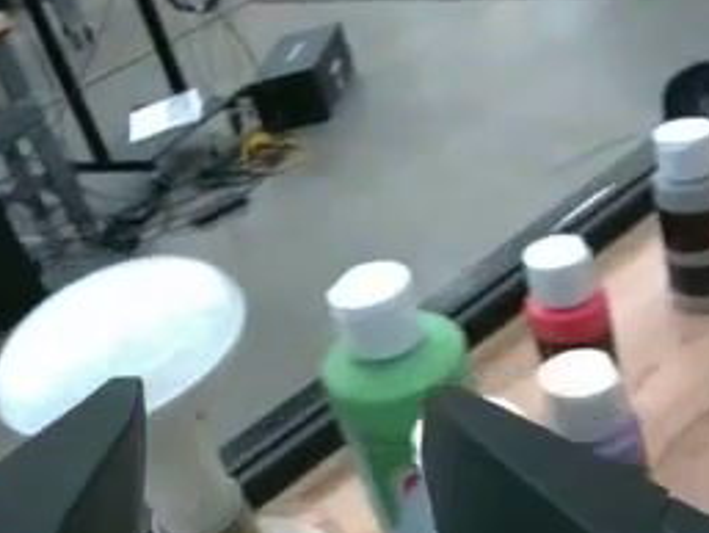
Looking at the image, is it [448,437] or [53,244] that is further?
[53,244]

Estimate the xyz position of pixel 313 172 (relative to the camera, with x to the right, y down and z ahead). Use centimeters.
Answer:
(-14.7, -30.9, 296.7)

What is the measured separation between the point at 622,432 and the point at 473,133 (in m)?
2.605

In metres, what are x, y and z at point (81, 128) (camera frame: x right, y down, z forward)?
(-1.044, -0.528, 3.295)

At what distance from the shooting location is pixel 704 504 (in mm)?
396

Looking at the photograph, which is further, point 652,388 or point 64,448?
point 652,388

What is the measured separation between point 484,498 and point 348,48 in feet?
12.906

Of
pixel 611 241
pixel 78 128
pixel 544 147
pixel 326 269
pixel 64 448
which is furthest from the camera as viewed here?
pixel 78 128

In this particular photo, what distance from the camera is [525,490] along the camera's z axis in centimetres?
8.3

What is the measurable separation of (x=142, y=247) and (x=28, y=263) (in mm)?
387

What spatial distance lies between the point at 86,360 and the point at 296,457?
19.7cm

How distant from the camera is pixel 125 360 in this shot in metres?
0.293

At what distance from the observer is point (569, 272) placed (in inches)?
15.54

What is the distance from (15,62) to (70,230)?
0.600 metres

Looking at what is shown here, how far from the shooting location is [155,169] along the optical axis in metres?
3.273

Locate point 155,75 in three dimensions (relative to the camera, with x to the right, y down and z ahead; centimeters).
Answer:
(-88.5, -84.5, 387.6)

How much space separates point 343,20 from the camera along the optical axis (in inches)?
171.45

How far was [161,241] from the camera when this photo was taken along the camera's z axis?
2868mm

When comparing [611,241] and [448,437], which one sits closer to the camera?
[448,437]

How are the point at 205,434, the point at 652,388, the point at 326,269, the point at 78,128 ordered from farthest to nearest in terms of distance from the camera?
the point at 78,128 > the point at 326,269 > the point at 652,388 > the point at 205,434

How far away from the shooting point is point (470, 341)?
526 mm

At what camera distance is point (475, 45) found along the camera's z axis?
3.517 m

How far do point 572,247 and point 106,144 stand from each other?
3.198 metres
